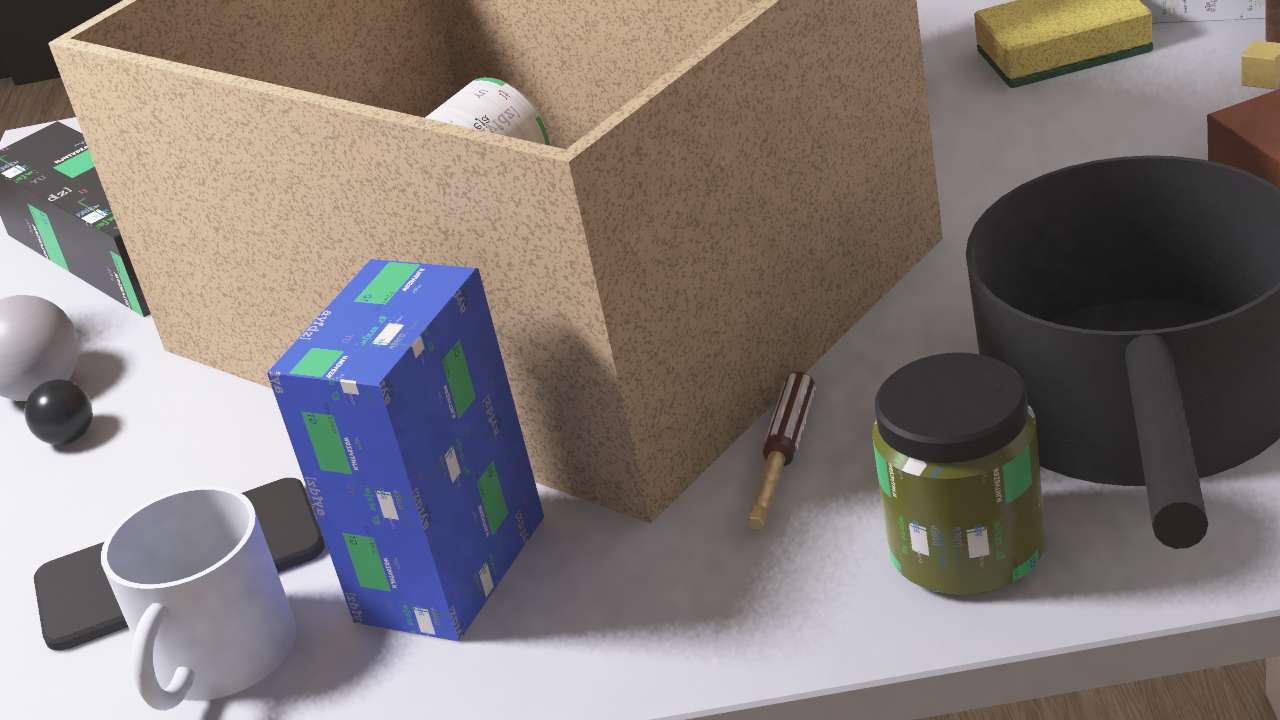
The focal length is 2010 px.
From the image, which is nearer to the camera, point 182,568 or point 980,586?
point 980,586

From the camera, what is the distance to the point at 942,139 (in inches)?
52.69

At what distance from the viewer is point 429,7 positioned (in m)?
1.396

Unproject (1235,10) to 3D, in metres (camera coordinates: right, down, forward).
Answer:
(0.414, -0.243, 1.397)

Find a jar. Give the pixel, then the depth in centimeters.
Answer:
[959,473], 92.4 centimeters

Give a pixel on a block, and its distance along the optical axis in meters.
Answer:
(1261, 65), 1.309 meters

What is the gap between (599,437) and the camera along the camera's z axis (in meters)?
1.046

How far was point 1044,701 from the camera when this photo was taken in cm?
212.0

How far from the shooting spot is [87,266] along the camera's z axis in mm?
1367

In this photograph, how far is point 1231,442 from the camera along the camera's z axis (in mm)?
1004

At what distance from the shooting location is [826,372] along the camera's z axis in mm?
1144

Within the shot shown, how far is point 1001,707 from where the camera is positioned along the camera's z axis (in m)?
2.124

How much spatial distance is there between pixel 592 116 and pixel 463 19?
0.385 feet

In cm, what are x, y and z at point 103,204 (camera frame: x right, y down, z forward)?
(-35.7, -10.4, 133.9)

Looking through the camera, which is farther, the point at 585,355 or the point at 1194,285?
the point at 1194,285

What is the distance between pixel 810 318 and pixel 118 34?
17.53 inches

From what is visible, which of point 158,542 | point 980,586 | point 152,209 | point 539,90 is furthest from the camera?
point 539,90

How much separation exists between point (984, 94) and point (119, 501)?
0.636m

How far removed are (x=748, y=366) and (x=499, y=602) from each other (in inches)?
7.52
